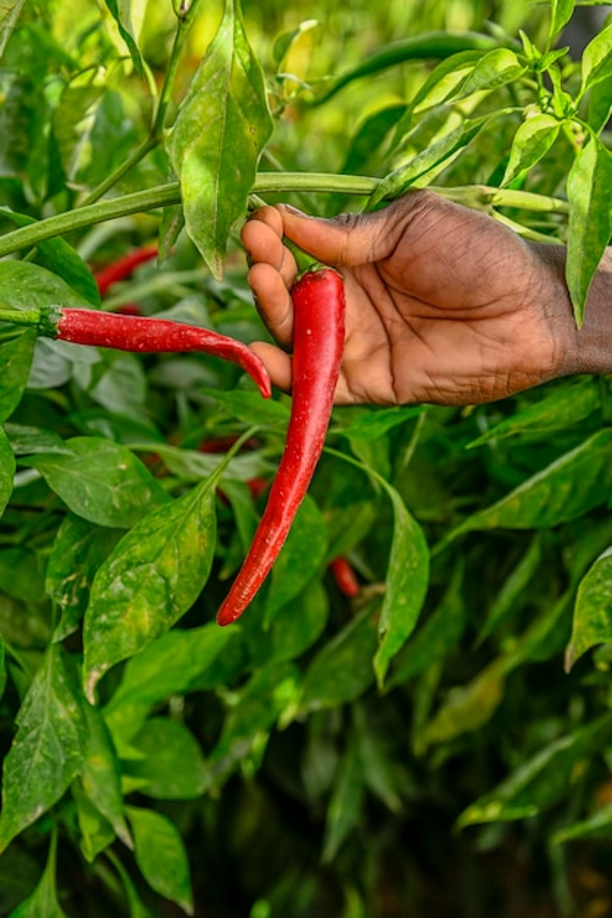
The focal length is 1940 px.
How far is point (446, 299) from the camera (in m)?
0.79
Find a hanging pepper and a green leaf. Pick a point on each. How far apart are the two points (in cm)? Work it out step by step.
Hanging pepper: at (303, 426), depth ≈ 72.1 cm
Green leaf: at (148, 581), depth ≈ 77.5 cm
Difference across the image ≈ 8.7 cm
Depth difference = 77.5 - 72.1 = 5.4 cm
Straight-line distance = √(difference across the image² + depth difference²) = √(8.7² + 5.4²) = 10.2 cm
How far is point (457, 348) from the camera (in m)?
0.80
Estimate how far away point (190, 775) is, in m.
0.98
